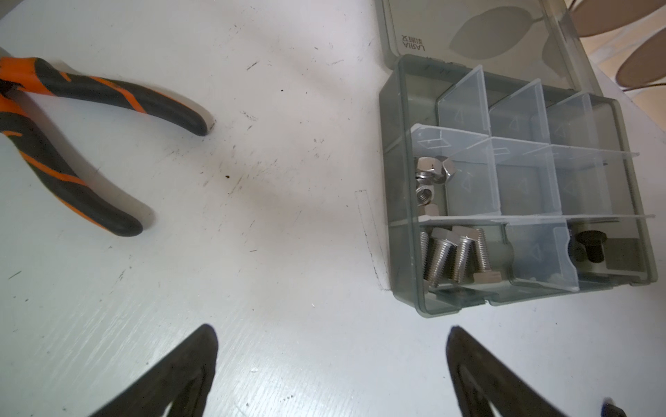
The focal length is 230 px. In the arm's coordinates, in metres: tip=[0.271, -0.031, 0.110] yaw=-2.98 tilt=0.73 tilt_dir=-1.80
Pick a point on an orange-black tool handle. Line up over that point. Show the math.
Orange-black tool handle: at (73, 86)
Where the gripper would land: (292, 299)
Offset right in the image ≈ -0.150 m
Offset up in the image ≈ 0.134 m
Image right, in the arm's axes = (cos(yaw), sin(yaw)) = (cos(-2.98), sin(-2.98)) = (-0.987, -0.161)
Image up, in the arm's axes = (-sin(yaw), cos(yaw)) = (0.161, -0.987)
Move = offset right × image right + offset up × image up = -0.150 × (-0.987, -0.161) + 0.134 × (0.161, -0.987) = (0.170, -0.108) m
New position = tip + move = (0.271, -0.031) + (0.170, -0.108) = (0.441, -0.139) m
Distance to move = √(0.170² + (-0.108)²) = 0.201 m
Lined up already (within 0.02 m)? 0.201 ≥ 0.02, so no
